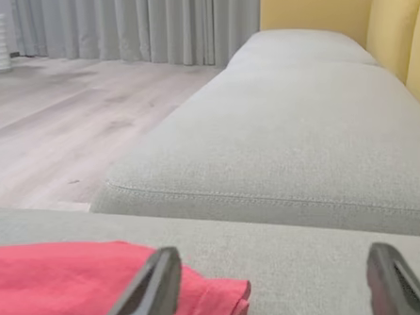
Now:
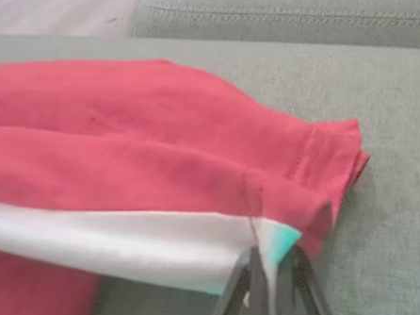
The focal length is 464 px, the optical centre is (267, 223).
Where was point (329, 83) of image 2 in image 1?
[246, 255]
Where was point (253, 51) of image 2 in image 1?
[194, 230]
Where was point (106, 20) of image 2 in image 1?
[69, 181]
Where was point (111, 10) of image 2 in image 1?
[74, 173]
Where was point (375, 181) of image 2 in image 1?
out of view
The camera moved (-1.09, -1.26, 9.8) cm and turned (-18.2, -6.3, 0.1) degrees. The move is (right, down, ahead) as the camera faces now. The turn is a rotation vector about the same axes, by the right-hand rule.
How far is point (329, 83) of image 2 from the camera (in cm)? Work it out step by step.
In image 1: (246, 255)
Lens distortion: small
Corrected for the turn = (246, 255) rotated by (18.2, 6.3, -0.1) degrees = (298, 105)
Shift in x = 298 - 329 = -31 px
Pixels from centre = 298 - 267 = 31 px
Depth = (focal length * move right - pixels from centre * move ahead) / shift = (464 * (-1.09) - 31 * 9.8) / (-31) = (-505.76 - 303.8) / (-31) = -809.56 / (-31) = 26.1 cm
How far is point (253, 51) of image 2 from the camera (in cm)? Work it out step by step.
In image 1: (194, 230)
Lens distortion: small
Corrected for the turn = (194, 230) rotated by (18.2, 6.3, -0.1) degrees = (244, 79)
Shift in y = 79 - 51 = 28 px
Pixels from centre = 79 - 223 = -144 px
Depth = (focal length * move down - pixels from centre * move ahead) / shift = (464 * (-1.26) - (-144) * 9.8) / 28 = (-584.64 - (-1411.2)) / 28 = 826.56 / 28 = 29.5 cm
